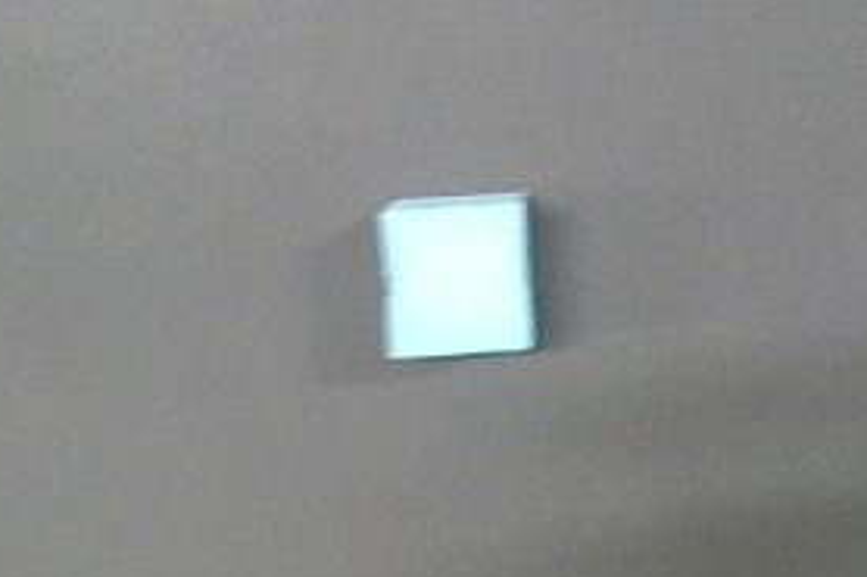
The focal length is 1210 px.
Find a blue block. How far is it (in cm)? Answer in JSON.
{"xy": [450, 254], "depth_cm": 49.9}
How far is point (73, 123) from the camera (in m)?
0.538
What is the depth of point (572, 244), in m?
0.556
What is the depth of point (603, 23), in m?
0.533
